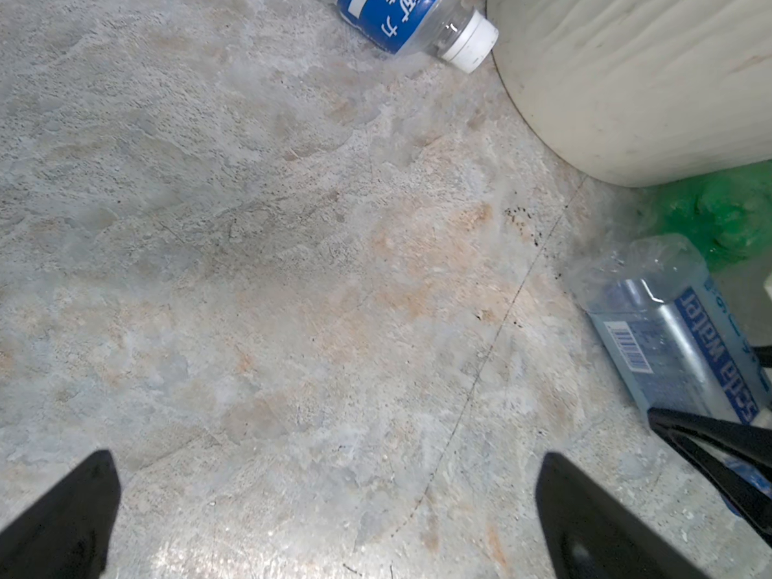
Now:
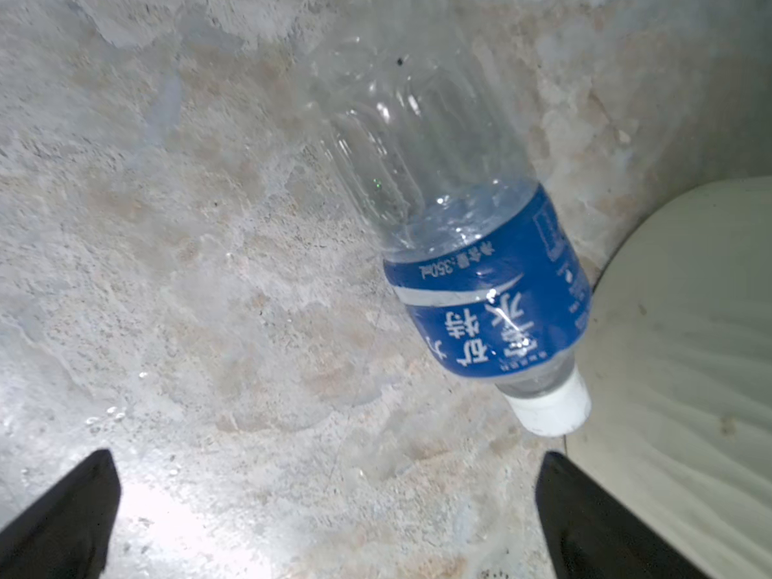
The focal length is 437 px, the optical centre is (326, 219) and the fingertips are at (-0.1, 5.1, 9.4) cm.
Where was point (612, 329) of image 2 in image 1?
[502, 10]
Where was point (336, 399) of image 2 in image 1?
[352, 122]
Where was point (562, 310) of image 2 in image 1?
out of view
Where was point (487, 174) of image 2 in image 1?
out of view
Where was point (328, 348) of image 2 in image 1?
[333, 92]
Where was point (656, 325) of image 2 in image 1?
out of view
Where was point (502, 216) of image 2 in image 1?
out of view
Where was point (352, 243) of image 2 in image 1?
[319, 25]
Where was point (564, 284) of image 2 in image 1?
out of view
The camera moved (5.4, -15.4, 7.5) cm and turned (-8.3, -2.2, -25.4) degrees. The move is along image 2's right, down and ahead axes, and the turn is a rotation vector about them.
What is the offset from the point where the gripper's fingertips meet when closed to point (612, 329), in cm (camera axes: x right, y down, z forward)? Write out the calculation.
In image 1: (502, 10)
Lens distortion: small, but non-square pixels can throw off triangulation
Estimated depth ≈ 20.2 cm
Right of the camera ≈ 13.3 cm
Down from the camera ≈ 4.7 cm
Offset = (right, down, depth) − fingertips = (13.3, 4.7, 20.2) − (-0.1, 5.1, 9.4) = (13.4, -0.4, 10.8) cm
Between the fingers? no
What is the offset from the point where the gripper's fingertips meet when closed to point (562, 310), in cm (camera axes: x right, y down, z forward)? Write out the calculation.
In image 1: out of view, so can't triangulate
Estimated depth ≈ 14.1 cm
Right of the camera ≈ 7.6 cm
Down from the camera ≈ 2.7 cm
Offset = (right, down, depth) − fingertips = (7.6, 2.7, 14.1) − (-0.1, 5.1, 9.4) = (7.7, -2.4, 4.7) cm
Between the fingers? no
